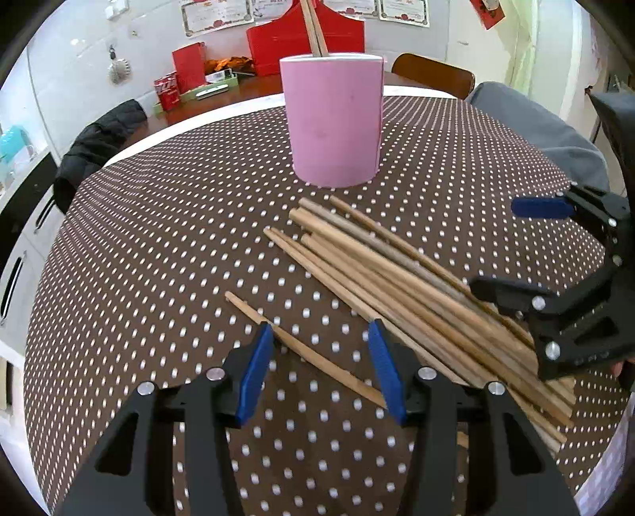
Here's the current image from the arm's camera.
[INFO] camera depth of point <191, 334>: 131 mm
[INFO] estimated depth of point <300, 116>: 157 mm
[INFO] true distance point <349, 147> to point <214, 335>: 161 mm
[INFO] point <214, 335> z distance from camera: 130 mm
[INFO] point <337, 94> camera range: 135 mm
